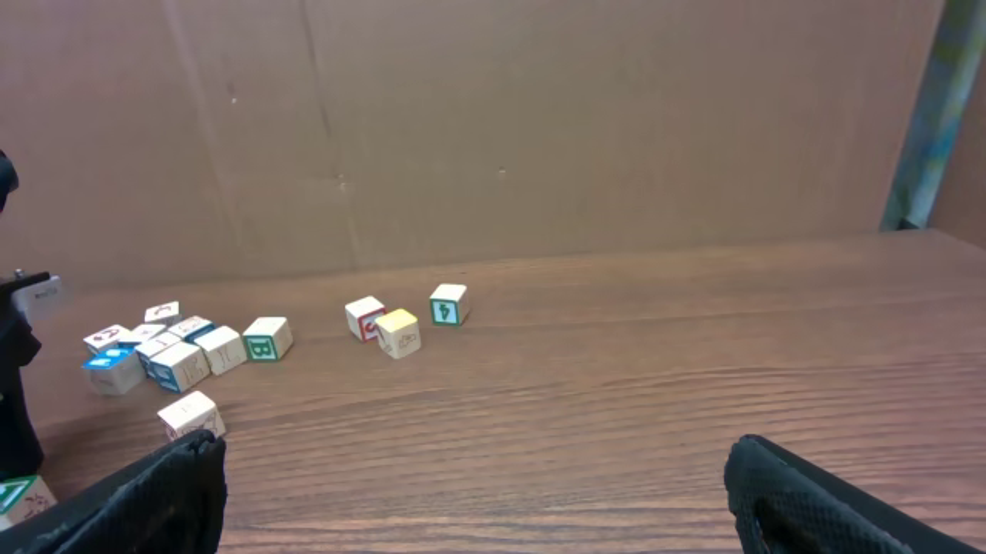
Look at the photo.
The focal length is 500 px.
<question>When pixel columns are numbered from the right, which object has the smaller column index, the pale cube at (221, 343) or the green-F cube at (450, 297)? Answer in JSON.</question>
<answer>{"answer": "the green-F cube"}</answer>
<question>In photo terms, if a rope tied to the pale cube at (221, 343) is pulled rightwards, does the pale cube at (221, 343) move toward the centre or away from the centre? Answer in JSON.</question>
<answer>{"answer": "toward the centre"}</answer>
